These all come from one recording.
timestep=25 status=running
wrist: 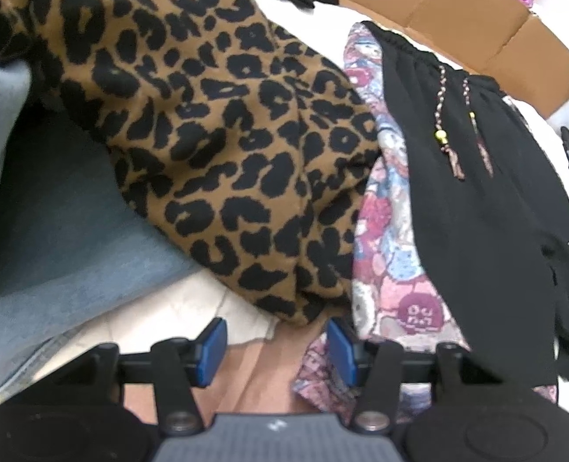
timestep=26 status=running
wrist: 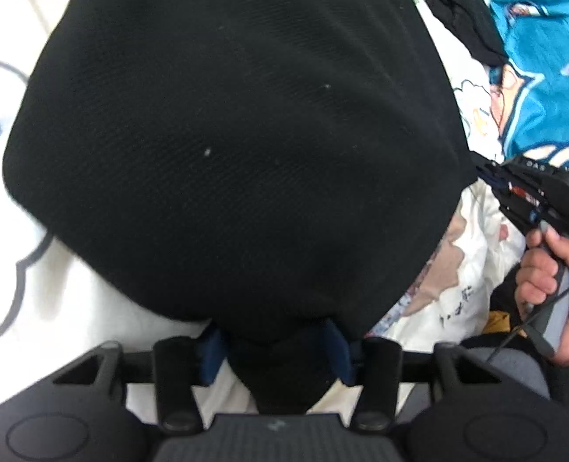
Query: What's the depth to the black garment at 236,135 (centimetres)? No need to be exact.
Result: 12 cm.
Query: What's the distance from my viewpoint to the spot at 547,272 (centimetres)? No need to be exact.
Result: 22 cm.
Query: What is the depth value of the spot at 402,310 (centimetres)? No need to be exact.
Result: 22 cm.
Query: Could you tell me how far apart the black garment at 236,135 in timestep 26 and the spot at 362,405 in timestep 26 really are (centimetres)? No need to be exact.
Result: 10 cm.
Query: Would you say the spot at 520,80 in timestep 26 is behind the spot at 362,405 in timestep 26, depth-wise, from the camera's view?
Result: Yes.
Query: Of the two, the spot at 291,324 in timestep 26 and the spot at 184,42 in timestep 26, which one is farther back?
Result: The spot at 291,324 in timestep 26.
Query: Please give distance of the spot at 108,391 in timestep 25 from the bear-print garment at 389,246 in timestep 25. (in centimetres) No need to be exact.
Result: 16 cm.
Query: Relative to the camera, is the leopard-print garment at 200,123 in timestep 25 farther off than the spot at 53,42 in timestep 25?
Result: Yes.
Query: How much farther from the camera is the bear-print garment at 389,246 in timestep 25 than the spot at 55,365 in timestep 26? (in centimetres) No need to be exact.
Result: 8 cm.
